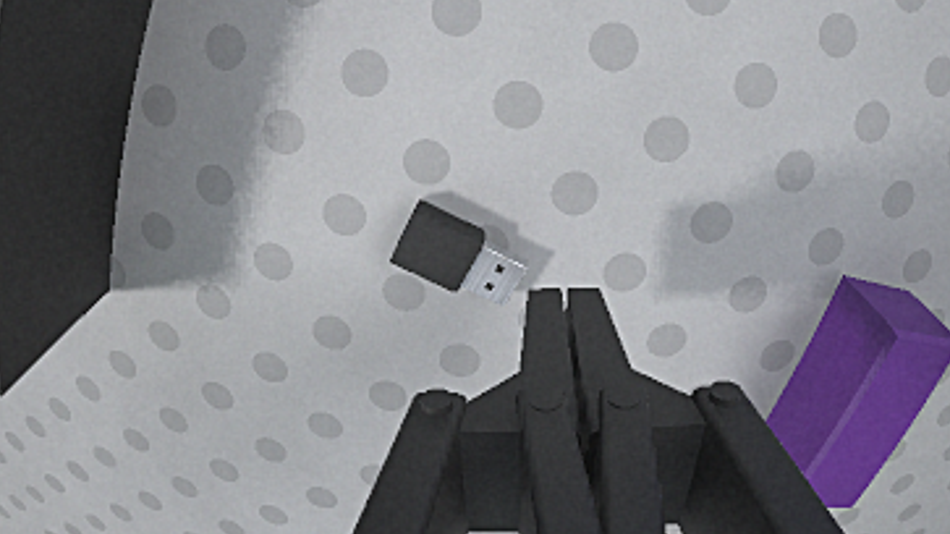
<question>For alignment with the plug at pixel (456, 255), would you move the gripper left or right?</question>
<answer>Left</answer>
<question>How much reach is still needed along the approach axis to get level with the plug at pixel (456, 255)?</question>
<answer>About 0.9in</answer>
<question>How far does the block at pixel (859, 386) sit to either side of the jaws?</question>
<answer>Right by 3.0in</answer>
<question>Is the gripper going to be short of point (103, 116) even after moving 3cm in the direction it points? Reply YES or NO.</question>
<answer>NO</answer>
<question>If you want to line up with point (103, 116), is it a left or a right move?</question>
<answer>Left</answer>
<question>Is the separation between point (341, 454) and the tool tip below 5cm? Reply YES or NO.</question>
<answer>NO</answer>
